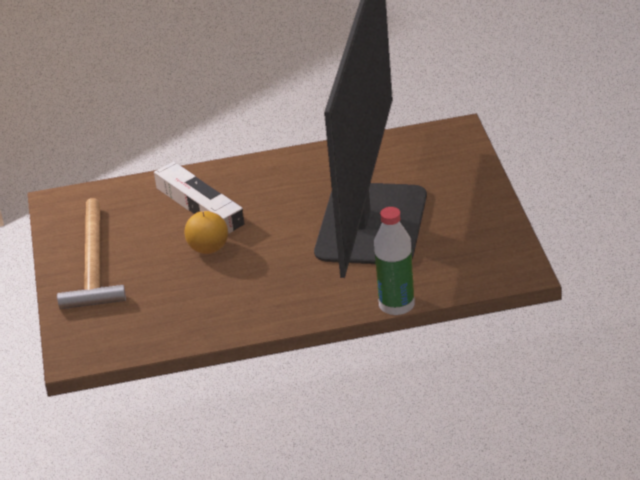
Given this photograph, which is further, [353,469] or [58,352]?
[353,469]

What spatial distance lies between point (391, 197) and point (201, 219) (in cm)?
34.4

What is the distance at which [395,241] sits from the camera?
2.66 meters

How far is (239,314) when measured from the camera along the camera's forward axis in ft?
9.10

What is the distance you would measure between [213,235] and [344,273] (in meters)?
0.29

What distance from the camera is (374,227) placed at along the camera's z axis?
2912 mm

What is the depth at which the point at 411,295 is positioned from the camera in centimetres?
273.4

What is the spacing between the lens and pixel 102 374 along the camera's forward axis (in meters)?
2.69

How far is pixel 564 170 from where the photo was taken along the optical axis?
4090 millimetres

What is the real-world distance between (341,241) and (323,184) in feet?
1.36

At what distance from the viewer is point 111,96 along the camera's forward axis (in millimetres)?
4522

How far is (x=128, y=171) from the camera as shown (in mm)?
4239

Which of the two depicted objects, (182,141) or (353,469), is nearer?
(353,469)

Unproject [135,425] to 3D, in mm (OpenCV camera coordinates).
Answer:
(-381, 383, 3512)

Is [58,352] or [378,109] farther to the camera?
[378,109]

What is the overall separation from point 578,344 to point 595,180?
1.937 ft

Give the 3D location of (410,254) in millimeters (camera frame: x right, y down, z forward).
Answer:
(143, 23, 2689)
